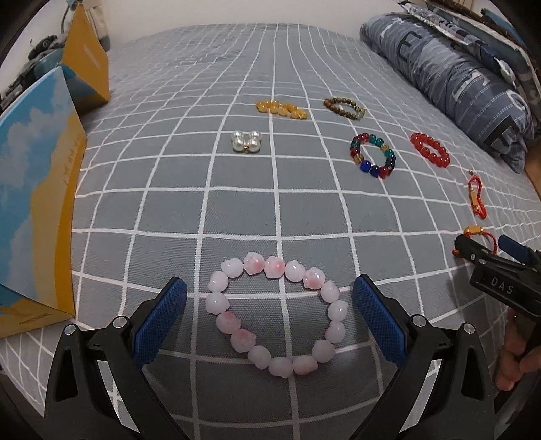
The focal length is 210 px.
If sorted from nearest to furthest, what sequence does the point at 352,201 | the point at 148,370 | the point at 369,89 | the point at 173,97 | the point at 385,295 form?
1. the point at 148,370
2. the point at 385,295
3. the point at 352,201
4. the point at 173,97
5. the point at 369,89

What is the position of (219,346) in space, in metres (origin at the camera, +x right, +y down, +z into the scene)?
(-0.025, 0.063, 0.090)

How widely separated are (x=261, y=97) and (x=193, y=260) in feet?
0.760

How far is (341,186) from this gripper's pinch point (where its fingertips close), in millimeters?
89

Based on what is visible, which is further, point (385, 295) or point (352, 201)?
point (352, 201)

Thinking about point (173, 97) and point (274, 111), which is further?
point (173, 97)

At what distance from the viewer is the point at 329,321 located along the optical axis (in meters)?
0.102

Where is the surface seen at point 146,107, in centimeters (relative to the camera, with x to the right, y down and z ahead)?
(-17.4, -16.3, 22.6)

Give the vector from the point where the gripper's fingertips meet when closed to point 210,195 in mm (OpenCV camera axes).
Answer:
(-41, -54, 11)

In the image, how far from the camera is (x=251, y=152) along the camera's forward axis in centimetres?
16.9

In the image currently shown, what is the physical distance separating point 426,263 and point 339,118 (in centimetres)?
19.5

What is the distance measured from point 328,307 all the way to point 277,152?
129 millimetres

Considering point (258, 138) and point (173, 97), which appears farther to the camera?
point (173, 97)

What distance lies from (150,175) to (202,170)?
0.045 meters

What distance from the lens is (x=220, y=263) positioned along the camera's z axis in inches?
4.59

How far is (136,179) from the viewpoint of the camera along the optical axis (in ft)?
0.475

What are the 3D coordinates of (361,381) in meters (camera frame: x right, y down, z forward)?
(0.051, 0.087, 0.080)

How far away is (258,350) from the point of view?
8.7 cm

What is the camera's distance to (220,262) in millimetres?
117

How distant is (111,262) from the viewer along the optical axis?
10.9 centimetres

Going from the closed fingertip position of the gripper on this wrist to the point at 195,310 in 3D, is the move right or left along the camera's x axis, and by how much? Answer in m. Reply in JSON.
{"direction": "left", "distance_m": 0.039}

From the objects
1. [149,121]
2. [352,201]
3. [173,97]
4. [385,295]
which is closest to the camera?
[385,295]

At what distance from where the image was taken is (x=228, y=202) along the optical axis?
0.458 feet

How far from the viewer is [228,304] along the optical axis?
0.102 meters

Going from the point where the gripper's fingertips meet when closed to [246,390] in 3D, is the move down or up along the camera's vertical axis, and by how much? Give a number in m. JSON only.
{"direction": "down", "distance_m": 0.048}

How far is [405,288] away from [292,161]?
5.18 inches
